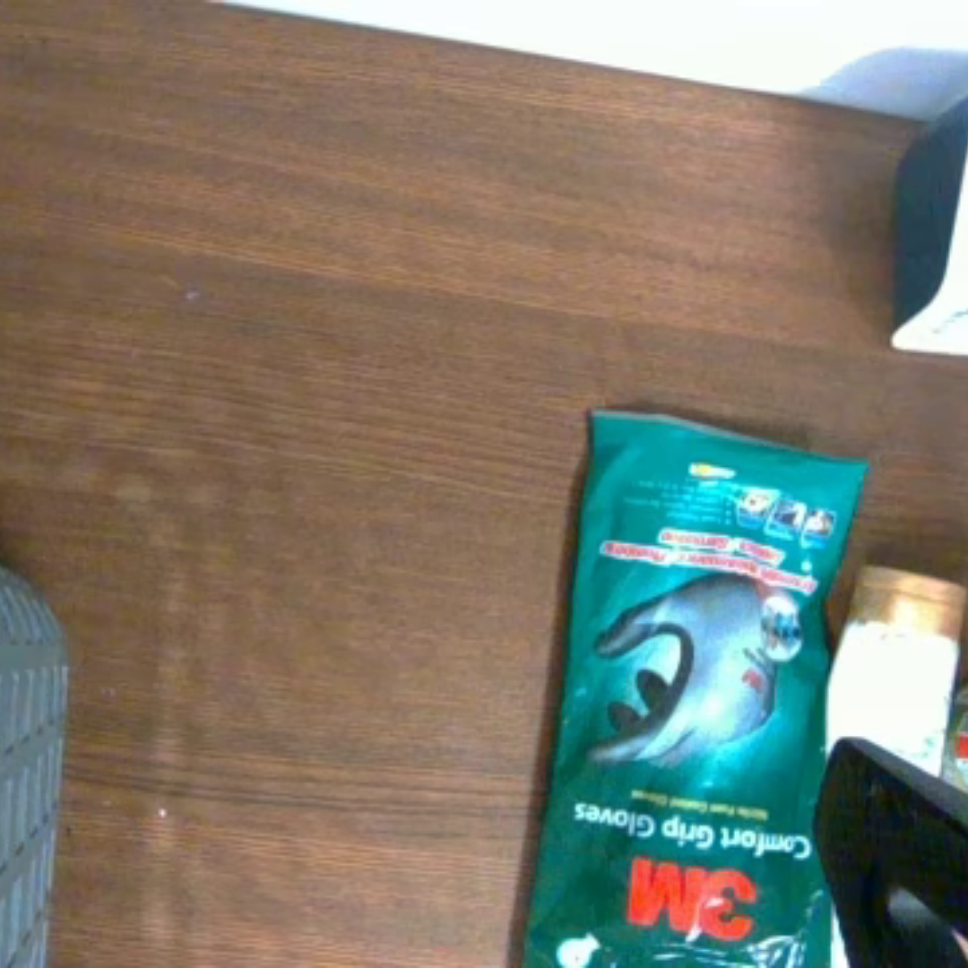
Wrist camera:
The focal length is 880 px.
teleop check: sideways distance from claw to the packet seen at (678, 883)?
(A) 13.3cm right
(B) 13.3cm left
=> A
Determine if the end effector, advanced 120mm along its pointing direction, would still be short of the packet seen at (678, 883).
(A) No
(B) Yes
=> B
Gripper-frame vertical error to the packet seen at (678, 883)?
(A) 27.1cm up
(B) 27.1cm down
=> B
